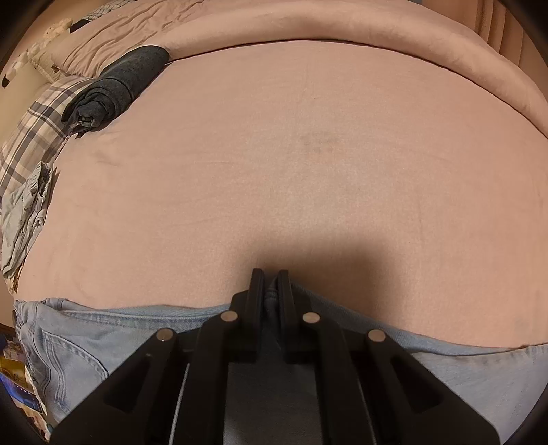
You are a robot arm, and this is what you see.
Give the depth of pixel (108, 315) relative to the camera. It's about 11.1 centimetres away.
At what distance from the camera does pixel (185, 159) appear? 16.5 centimetres.
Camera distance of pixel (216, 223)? Somewhere near 13.3 centimetres.
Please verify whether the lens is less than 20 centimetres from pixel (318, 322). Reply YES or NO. YES
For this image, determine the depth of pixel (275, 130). Looks like 16.1 centimetres.
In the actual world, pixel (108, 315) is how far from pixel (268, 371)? Somewhere around 12.6 centimetres.
